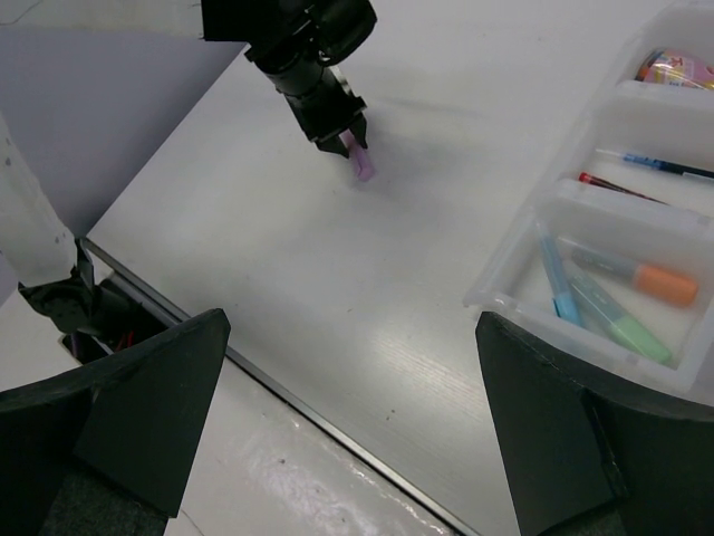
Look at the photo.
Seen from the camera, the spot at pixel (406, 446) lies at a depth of 39.6cm.
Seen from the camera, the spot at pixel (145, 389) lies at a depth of 9.7cm.
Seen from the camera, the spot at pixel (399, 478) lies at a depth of 38.5cm.
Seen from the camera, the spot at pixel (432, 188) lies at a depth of 52.5cm.
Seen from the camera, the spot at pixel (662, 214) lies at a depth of 33.2cm.
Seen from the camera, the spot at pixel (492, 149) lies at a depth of 51.9cm.
